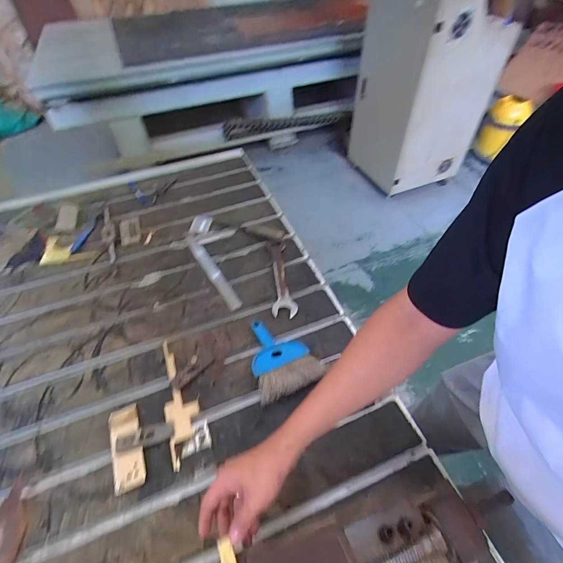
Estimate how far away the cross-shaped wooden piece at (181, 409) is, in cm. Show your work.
Opposite edges: (172, 352), (176, 472)
True size parallel to the image plane ≈ 23.3 cm
Size in the image = √((176 - 172)² + (472 - 352)²) = 120 px
Focal length ≈ 320 px
Distance = focal length × true size / size in the image = 320 × 23.3 / 120 = 62.1 cm
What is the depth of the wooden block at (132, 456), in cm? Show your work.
Opposite edges: (123, 407), (131, 491)
True size parallel to the image plane ≈ 14.8 cm
Size in the image = √((131 - 123)² + (491 - 407)²) = 84 px
Distance = focal length × true size / size in the image = 320 × 14.8 / 84 = 56.4 cm
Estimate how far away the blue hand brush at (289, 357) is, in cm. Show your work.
Opposite edges: (262, 323), (262, 405)
True size parallel to the image plane ≈ 16.7 cm
Size in the image = 405 - 323 = 82 px
Distance = focal length × true size / size in the image = 320 × 16.7 / 82 = 65.2 cm
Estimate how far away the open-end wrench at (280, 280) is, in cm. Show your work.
Opposite edges: (272, 243), (275, 318)
True size parallel to the image plane ≈ 19.0 cm
Size in the image = √((275 - 272)² + (318 - 243)²) = 75 px
Distance = focal length × true size / size in the image = 320 × 19.0 / 75 = 81.1 cm
